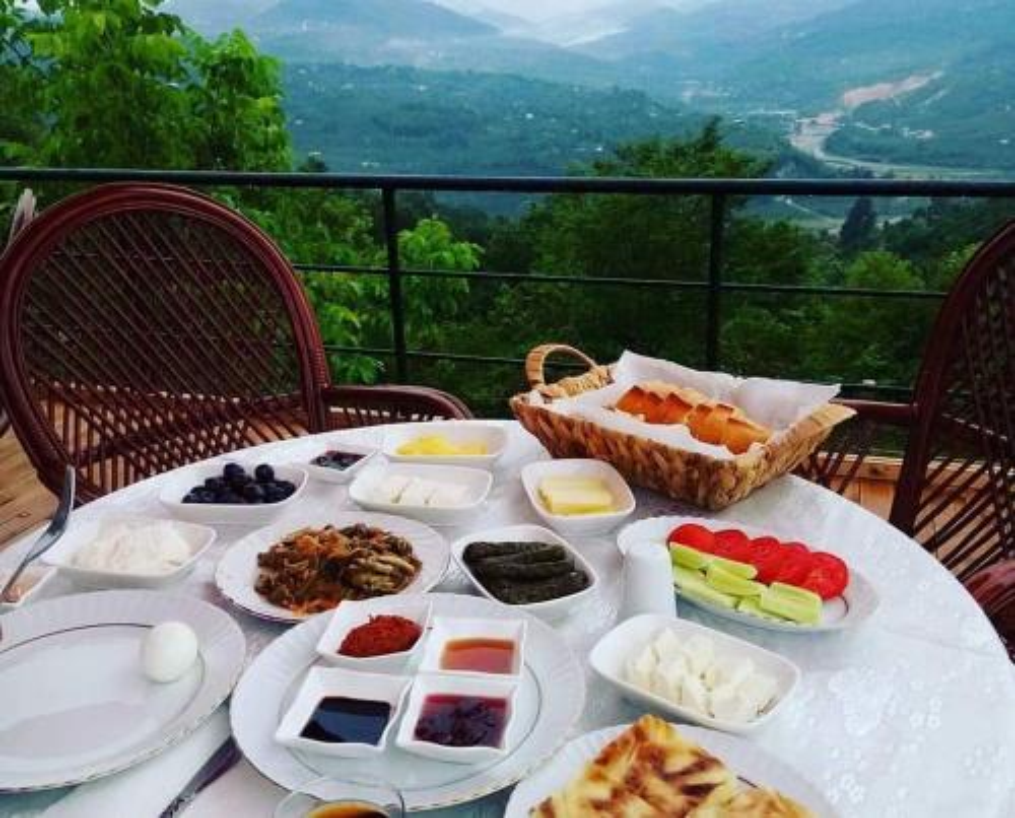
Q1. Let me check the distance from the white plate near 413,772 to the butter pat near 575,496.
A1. 39.9 centimetres

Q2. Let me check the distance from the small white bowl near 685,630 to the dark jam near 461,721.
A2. 19.8 centimetres

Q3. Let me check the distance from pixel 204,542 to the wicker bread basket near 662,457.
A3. 41.6 centimetres

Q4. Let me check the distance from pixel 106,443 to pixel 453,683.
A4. 74.1 centimetres

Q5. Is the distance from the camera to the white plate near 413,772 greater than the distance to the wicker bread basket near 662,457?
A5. no

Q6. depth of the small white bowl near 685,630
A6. 115.3 centimetres

